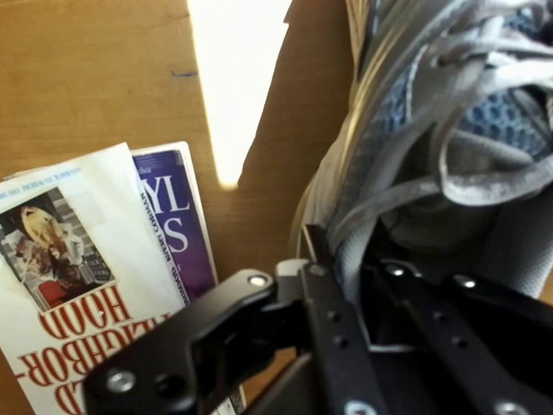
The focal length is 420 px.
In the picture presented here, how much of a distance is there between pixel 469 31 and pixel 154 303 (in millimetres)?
187

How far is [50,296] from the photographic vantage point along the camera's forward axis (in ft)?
0.722

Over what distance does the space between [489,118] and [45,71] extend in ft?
0.741

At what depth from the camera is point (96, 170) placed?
20.5 cm

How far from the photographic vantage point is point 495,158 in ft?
0.435

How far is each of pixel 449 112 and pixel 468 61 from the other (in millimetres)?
17

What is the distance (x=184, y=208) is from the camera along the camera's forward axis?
0.226 meters

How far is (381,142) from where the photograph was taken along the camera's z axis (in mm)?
137

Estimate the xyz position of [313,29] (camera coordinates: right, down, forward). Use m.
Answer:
(0.019, -0.096, 0.231)

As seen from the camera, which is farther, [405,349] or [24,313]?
[24,313]

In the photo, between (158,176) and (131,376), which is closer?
(131,376)

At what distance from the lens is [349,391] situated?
0.241ft

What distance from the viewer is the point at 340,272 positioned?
139mm

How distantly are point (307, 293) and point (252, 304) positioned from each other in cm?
1.5

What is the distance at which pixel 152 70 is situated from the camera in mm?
235

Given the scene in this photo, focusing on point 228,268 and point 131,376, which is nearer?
point 131,376

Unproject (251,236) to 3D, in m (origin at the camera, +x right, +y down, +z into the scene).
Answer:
(-0.016, 0.018, 0.262)

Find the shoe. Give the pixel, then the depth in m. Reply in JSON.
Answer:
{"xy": [457, 104], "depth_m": 0.130}
